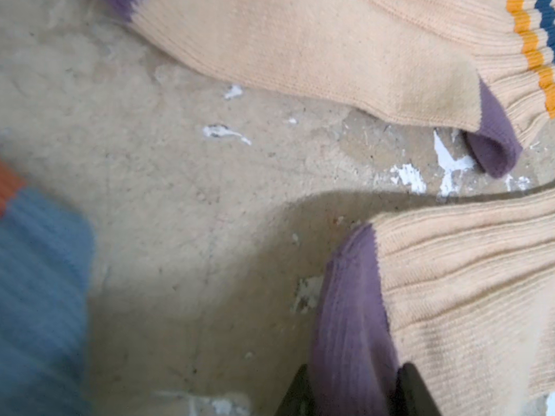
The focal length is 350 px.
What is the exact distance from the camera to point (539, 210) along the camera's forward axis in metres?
0.13

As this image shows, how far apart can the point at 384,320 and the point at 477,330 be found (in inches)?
1.56

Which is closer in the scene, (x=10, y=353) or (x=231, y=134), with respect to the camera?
(x=10, y=353)

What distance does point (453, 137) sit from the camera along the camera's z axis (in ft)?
0.42

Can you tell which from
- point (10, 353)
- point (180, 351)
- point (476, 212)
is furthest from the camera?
point (476, 212)

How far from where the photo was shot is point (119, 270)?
0.09m

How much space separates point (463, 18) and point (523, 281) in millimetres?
101

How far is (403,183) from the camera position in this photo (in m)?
0.12

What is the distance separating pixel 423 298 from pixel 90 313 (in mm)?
89

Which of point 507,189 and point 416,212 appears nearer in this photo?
point 416,212

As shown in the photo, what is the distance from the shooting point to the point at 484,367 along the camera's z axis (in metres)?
0.11

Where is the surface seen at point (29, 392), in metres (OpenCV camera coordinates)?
(-0.040, 0.029, 0.074)

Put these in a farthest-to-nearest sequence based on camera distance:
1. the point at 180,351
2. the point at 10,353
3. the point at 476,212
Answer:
the point at 476,212, the point at 180,351, the point at 10,353

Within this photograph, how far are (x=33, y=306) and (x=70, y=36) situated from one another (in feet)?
0.19

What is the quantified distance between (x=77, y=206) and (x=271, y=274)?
1.87 inches

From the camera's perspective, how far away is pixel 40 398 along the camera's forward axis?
7.4 centimetres

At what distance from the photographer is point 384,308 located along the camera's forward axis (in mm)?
102

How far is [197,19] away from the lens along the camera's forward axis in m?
0.10

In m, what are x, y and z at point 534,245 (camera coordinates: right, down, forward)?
(0.106, 0.015, 0.128)

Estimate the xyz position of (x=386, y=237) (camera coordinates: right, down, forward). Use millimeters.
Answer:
(35, 9, 109)

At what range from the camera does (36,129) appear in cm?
9.3

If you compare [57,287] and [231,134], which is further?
[231,134]

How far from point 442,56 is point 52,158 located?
0.12 metres
